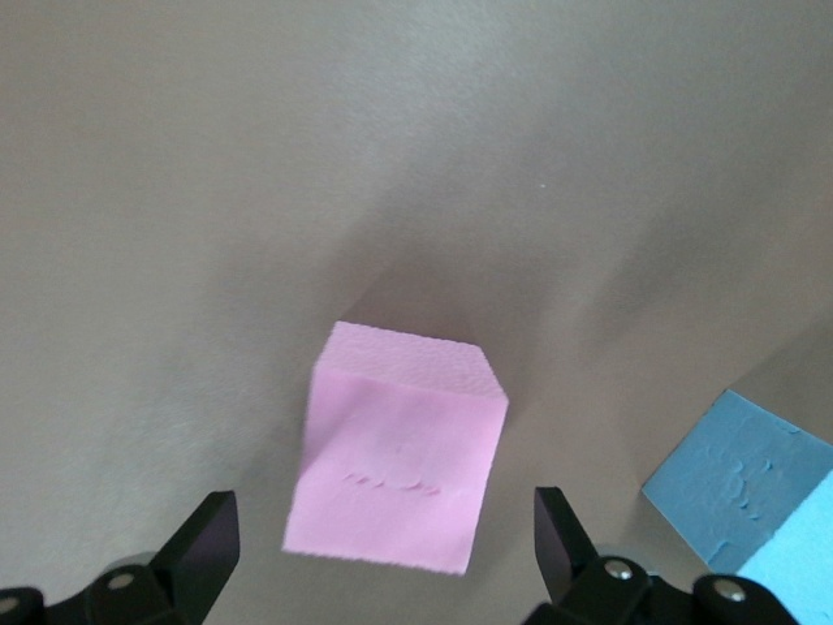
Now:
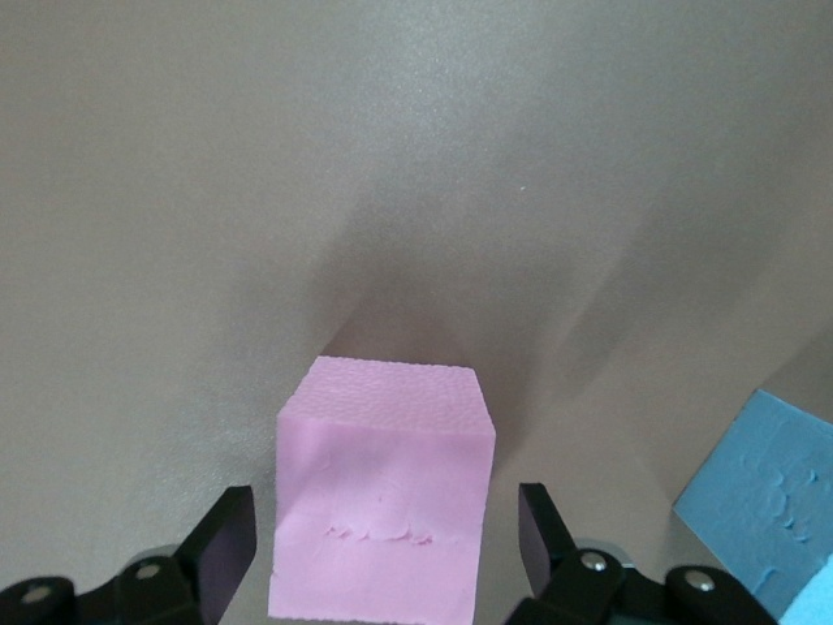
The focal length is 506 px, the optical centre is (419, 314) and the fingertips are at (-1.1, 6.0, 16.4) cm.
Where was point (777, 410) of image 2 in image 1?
[742, 408]
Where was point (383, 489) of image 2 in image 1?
[402, 442]
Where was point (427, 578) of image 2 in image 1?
[432, 525]
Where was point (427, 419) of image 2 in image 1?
[446, 384]
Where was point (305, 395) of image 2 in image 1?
[334, 352]
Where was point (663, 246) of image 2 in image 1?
[661, 252]
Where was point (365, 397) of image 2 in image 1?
[388, 360]
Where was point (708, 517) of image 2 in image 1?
[673, 497]
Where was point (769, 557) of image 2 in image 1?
[724, 532]
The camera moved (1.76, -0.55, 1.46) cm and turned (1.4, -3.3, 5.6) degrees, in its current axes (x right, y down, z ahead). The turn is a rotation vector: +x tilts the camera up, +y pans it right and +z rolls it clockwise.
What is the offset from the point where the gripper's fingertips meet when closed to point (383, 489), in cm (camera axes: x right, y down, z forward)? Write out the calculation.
In image 1: (402, 442)
Lens distortion: small
With the camera's turn undone = (402, 442) rotated by (-1.4, 3.3, -5.6) degrees = (444, 455)
Disparity in x = 444 - 383 = 61 px
Pixels from centre = 444 - 419 = 25 px
Depth = (focal length * move right - pixels from centre * move ahead) / disparity = (506 * 1.76 - 25 * 1.46) / 61 = (890.56 - 36.5) / 61 = 854.06 / 61 = 14.0 cm
Right of the camera = (x - centre x) * depth / focal length = (383 - 419) * 14.0 / 506 = -1.0 cm
Down from the camera = (y - centre y) * depth / focal length = (489 - 314) * 14.0 / 506 = 4.8 cm
From the fingertips = (right, down, depth) - fingertips = (-1.0, 4.8, 14.0) - (-1.1, 6.0, 16.4) = (0.1, -1.2, -2.4) cm
Is that point where the fingertips would close? maybe
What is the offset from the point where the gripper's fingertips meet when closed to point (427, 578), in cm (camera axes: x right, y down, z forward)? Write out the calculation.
In image 1: (432, 525)
Lens distortion: small
With the camera's turn undone = (432, 525) rotated by (-1.4, 3.3, -5.6) degrees = (483, 537)
Disparity in x = 483 - 427 = 56 px
Pixels from centre = 483 - 419 = 64 px
Depth = (focal length * move right - pixels from centre * move ahead) / disparity = (506 * 1.76 - 64 * 1.46) / 56 = (890.56 - 93.44) / 56 = 797.12 / 56 = 14.2 cm
Right of the camera = (x - centre x) * depth / focal length = (427 - 419) * 14.2 / 506 = 0.2 cm
Down from the camera = (y - centre y) * depth / focal length = (578 - 314) * 14.2 / 506 = 7.4 cm
From the fingertips = (right, down, depth) - fingertips = (0.2, 7.4, 14.2) - (-1.1, 6.0, 16.4) = (1.3, 1.4, -2.2) cm
Is that point where the fingertips would close? maybe
